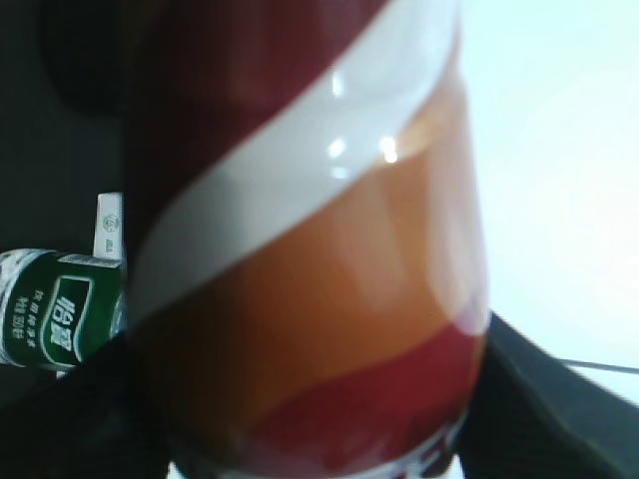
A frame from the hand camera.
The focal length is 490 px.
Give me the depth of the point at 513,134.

I'd say 43.6cm.

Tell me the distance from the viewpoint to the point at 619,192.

I'd say 43.6cm.

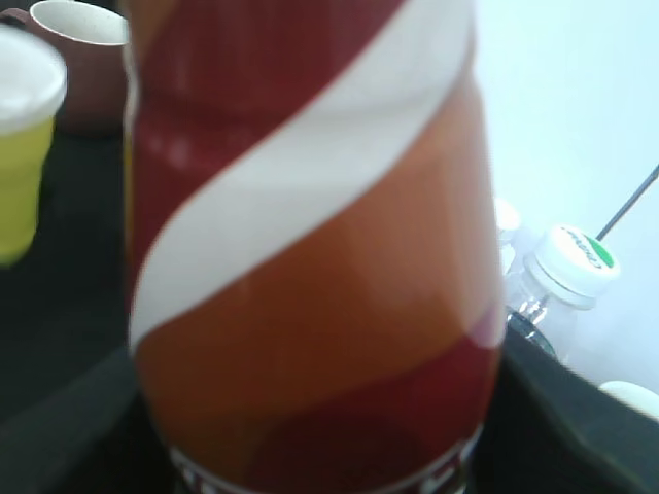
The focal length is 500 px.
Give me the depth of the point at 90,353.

I'd say 26.2cm.

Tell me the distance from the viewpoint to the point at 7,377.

I'd say 24.0cm.

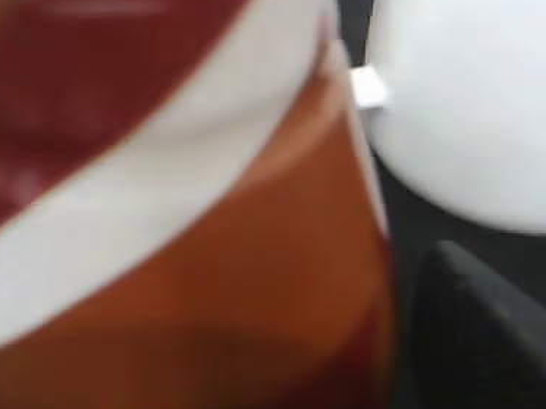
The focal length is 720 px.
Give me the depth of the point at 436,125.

I'd say 17.1cm.

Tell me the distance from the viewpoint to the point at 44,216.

I'd say 6.4cm.

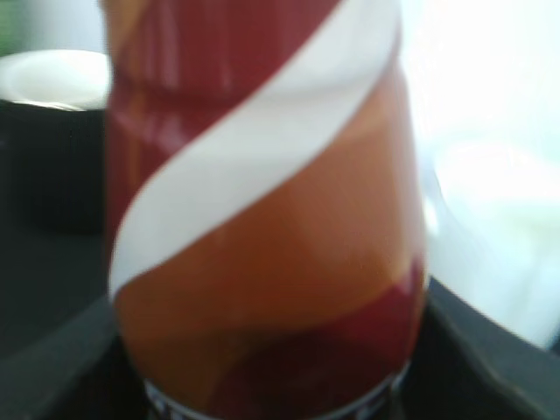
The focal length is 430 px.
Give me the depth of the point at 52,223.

I'd say 25.1cm.

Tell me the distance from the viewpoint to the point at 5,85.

I'd say 26.4cm.

